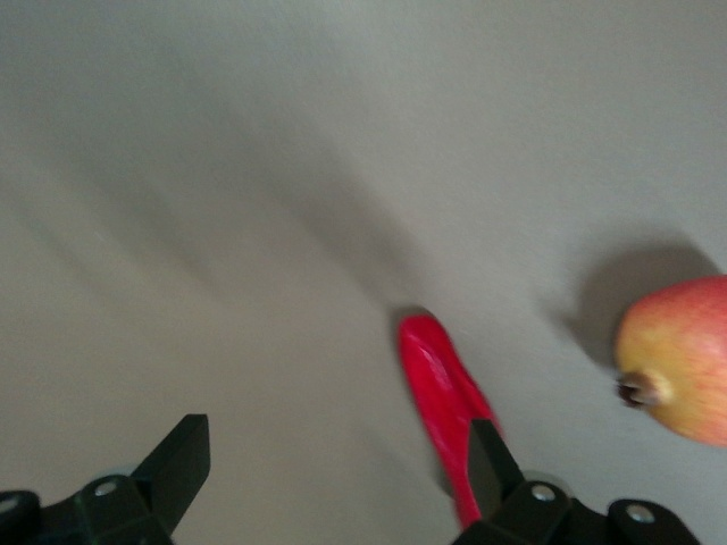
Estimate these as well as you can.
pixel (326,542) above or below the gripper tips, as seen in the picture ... below
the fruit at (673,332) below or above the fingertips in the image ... above
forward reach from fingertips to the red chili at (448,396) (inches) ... 3
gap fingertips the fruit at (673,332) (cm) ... 15
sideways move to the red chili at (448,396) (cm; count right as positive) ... +6
